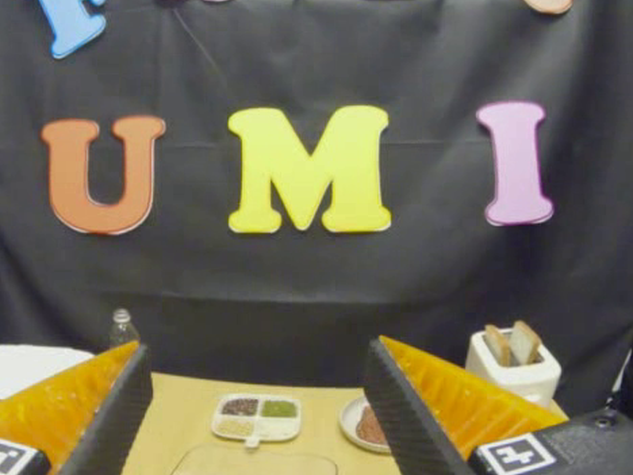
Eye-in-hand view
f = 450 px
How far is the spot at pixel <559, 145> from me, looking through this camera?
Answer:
Approx. 86.9 centimetres.
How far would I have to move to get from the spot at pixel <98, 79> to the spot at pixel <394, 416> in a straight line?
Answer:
Approx. 99.8 centimetres.
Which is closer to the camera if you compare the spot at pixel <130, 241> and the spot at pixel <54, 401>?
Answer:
The spot at pixel <54, 401>.
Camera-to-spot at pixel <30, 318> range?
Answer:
Approx. 90.2 centimetres.
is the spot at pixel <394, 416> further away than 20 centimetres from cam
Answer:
Nope.
